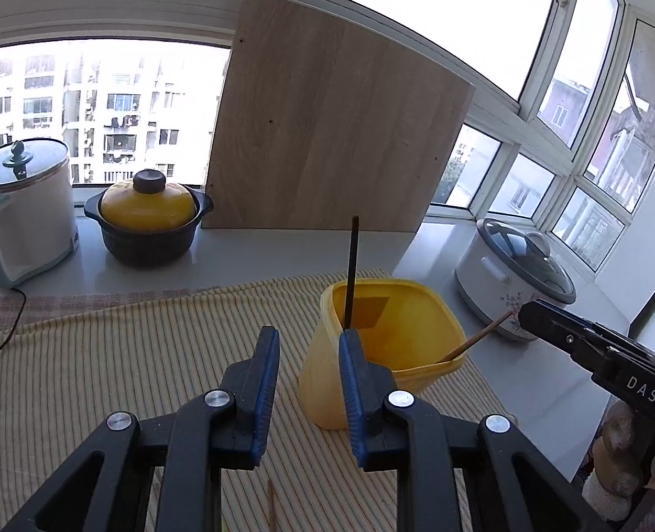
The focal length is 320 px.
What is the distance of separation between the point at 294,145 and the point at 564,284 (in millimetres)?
601

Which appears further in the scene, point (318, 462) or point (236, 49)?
point (236, 49)

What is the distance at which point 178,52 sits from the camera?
0.41 metres

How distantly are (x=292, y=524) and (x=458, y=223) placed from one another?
3.304 ft

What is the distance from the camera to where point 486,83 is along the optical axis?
0.75 metres

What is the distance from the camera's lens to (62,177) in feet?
1.02

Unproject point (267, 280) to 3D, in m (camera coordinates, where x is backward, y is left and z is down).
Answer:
(-0.482, 0.090, 0.023)

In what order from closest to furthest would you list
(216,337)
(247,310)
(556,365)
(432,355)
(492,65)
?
(432,355), (216,337), (247,310), (556,365), (492,65)

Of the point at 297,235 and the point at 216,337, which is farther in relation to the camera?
the point at 297,235

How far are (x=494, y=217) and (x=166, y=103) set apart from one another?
1.24 metres

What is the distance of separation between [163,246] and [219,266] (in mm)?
103

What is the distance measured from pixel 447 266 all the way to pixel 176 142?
660mm

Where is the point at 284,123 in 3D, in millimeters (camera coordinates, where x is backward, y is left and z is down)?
(-496, 69, -237)

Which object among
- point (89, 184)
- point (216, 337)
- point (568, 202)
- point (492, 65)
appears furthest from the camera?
point (568, 202)

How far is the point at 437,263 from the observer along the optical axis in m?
0.75

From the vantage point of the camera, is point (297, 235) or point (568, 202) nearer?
point (297, 235)

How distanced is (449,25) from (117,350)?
93.4 centimetres

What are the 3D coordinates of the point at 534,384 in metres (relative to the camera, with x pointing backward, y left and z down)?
(-0.505, -0.406, 0.232)

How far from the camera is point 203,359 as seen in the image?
0.34m

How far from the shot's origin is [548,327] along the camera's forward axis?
15.9 centimetres

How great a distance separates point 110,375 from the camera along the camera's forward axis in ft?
0.91

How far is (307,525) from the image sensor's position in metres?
0.23

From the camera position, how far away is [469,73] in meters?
0.70
